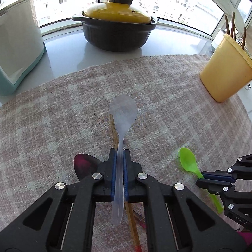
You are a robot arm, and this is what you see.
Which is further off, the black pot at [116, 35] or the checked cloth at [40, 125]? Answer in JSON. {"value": "black pot"}
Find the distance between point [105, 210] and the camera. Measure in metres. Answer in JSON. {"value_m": 0.110}
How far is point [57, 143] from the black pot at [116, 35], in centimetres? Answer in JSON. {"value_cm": 19.9}
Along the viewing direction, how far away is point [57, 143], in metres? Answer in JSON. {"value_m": 0.127}
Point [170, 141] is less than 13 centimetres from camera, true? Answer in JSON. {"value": false}
